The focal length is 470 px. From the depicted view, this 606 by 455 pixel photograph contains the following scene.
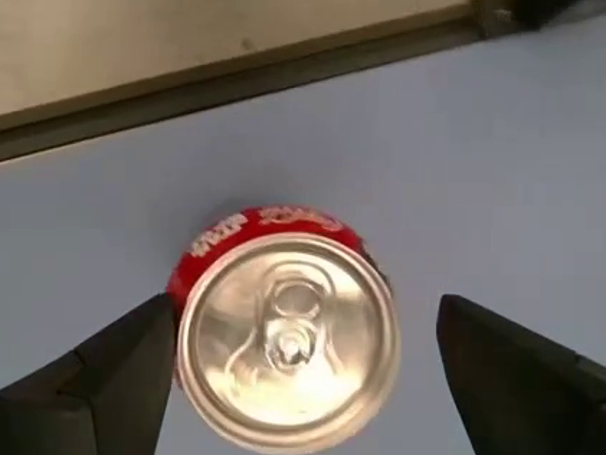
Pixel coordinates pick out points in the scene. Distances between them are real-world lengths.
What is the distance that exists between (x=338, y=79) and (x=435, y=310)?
0.407 feet

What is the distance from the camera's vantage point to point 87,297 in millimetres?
207

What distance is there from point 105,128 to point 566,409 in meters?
0.196

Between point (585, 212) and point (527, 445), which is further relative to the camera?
point (585, 212)

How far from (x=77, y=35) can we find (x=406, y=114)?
15.4 centimetres

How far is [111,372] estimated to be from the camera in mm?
69

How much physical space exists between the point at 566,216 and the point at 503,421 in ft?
0.665

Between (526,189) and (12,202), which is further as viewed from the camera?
(526,189)

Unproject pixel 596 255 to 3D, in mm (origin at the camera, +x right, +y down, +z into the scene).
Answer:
(156, 15, 257)

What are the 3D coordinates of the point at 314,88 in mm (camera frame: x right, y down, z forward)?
(5, -64, 218)

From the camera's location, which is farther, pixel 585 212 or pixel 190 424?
pixel 585 212

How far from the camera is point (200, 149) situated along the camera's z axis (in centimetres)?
21.1

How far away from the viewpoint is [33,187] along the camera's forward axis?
199 mm

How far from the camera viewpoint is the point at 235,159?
21.4cm

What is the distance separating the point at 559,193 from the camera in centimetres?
24.9

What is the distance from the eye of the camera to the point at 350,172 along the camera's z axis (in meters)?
0.226

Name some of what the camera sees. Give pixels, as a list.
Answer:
- red cola can (290,341)

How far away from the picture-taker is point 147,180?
208 mm
